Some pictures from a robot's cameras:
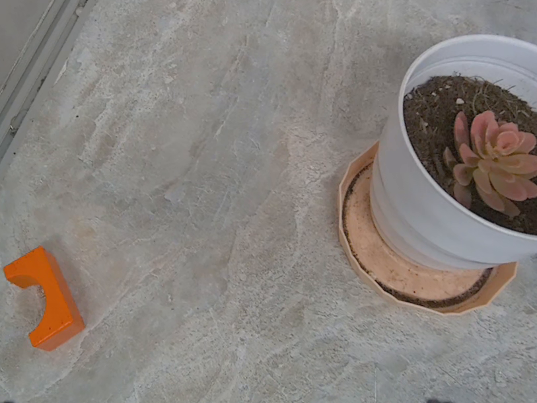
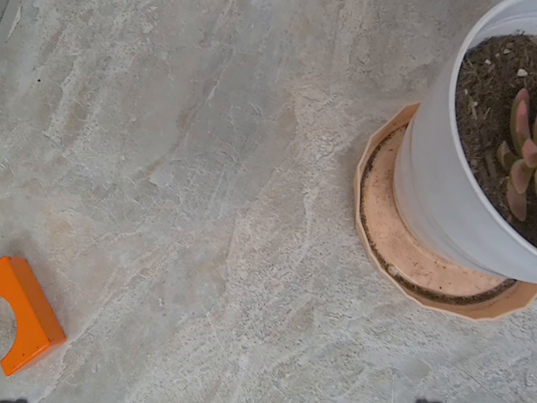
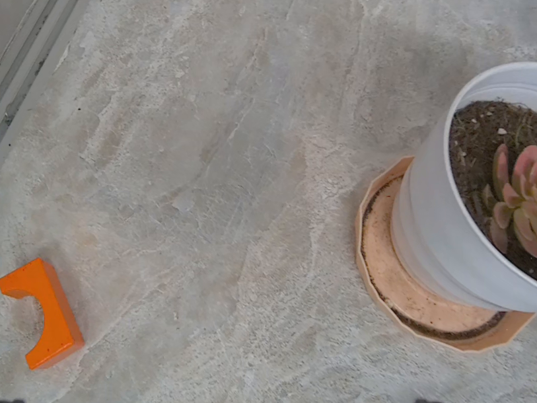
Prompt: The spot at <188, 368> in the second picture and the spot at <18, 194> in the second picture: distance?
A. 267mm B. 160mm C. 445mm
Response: B. 160mm

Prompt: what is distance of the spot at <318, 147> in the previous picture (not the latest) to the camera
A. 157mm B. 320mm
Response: B. 320mm

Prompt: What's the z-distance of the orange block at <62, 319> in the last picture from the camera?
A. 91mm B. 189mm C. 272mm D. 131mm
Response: C. 272mm

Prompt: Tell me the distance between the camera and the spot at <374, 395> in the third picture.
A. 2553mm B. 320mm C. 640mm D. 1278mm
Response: B. 320mm

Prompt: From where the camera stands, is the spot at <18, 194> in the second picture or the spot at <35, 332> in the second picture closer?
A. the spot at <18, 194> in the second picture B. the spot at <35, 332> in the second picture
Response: B. the spot at <35, 332> in the second picture

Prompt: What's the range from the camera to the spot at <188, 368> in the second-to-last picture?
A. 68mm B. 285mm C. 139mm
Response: B. 285mm

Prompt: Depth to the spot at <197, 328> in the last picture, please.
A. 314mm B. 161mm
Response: A. 314mm

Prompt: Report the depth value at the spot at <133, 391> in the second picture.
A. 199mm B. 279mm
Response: B. 279mm

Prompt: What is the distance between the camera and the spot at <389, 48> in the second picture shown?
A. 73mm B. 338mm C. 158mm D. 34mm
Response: B. 338mm

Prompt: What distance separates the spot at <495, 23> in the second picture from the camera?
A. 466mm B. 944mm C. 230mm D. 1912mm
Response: C. 230mm

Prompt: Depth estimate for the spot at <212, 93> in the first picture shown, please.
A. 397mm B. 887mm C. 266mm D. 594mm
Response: A. 397mm

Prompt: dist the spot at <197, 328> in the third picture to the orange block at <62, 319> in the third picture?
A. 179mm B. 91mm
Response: B. 91mm

